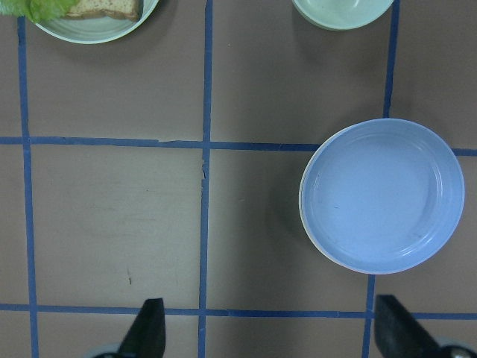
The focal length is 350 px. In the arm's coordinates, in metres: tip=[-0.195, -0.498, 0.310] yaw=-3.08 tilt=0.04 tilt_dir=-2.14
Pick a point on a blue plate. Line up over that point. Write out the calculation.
Blue plate: at (381, 188)
Going straight down, the gripper lands at: (245, 203)
Error right in the picture ≈ 0.187 m
Error up in the picture ≈ 0.018 m
Picture right, in the arm's axes = (cos(yaw), sin(yaw)) = (cos(-3.08), sin(-3.08)) = (-0.998, -0.062)
Picture up, in the arm's axes = (-sin(yaw), cos(yaw)) = (0.062, -0.998)
Move = error right * picture right + error up * picture up = 0.187 * (-0.998, -0.062) + 0.018 * (0.062, -0.998) = (-0.186, -0.030) m
Goal = tip + move = (-0.195, -0.498) + (-0.186, -0.030) = (-0.381, -0.528) m
Length of the move = sqrt((-0.186)^2 + (-0.030)^2) = 0.188 m
Lined up before the move (within 0.02 m)? 0.188 >= 0.02, so no
